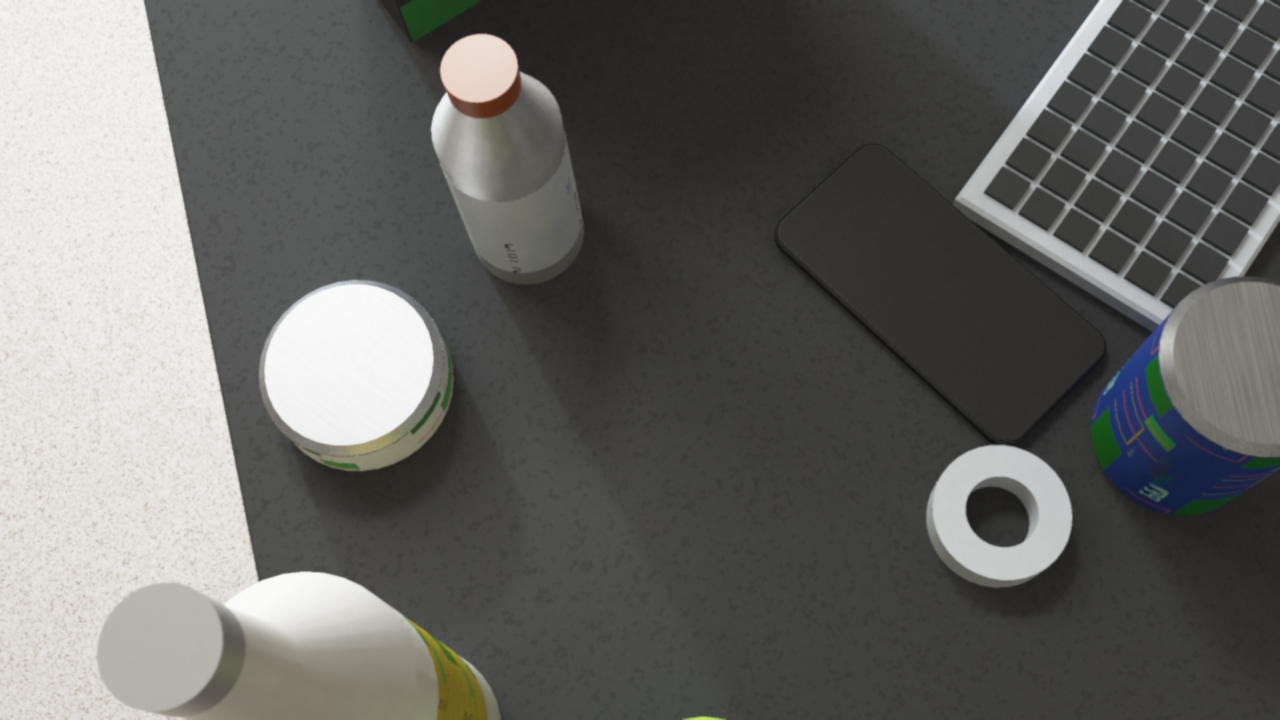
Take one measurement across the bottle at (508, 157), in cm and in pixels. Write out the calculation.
Actual size ≈ 5.2 cm
Endpoints: (445, 174), (566, 143)
Size in the image = √((566 - 445)² + (174 - 143)²) = 125 px
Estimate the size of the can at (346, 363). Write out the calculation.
Actual size ≈ 8.8 cm
Endpoints: (290, 307), (425, 442)
Size in the image = √((425 - 290)² + (442 - 307)²) = 191 px
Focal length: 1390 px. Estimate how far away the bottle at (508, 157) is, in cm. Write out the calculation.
Depth = focal length · actual size / size in the image = 1390 · 5.2 / 125 = 57.8 cm
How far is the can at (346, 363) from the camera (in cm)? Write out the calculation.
Depth = focal length · actual size / size in the image = 1390 · 8.8 / 191 = 64.0 cm
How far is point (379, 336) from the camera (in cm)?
63.4
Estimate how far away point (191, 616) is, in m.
0.328
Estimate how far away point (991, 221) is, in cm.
66.3
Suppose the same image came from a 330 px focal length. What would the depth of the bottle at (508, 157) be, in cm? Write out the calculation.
Depth = focal length · actual size / size in the image = 330 · 5.2 / 125 = 13.7 cm
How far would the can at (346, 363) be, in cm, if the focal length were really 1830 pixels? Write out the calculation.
Depth = focal length · actual size / size in the image = 1830 · 8.8 / 191 = 84.3 cm
